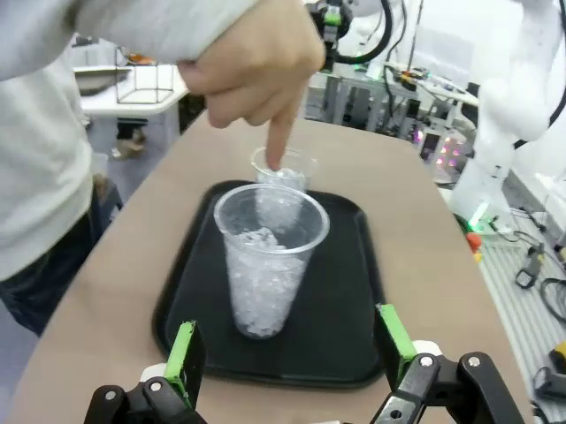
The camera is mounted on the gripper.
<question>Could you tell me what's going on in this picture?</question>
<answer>A person in a light sweatshirt is reaching over a table where clear plastic cups filled with what looks like ice stand. A gripper's two fingers show at the bottom edge, and the background is a bright, busy workspace with robotic equipment and cables.</answer>
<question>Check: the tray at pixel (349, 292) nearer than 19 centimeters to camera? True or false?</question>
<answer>false</answer>
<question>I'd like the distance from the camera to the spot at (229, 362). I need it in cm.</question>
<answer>30.4 centimeters</answer>
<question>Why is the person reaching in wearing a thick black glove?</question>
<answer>The person isn't wearing a glove; the hand reaching in is bare.</answer>
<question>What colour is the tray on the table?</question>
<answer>The tray is black.</answer>
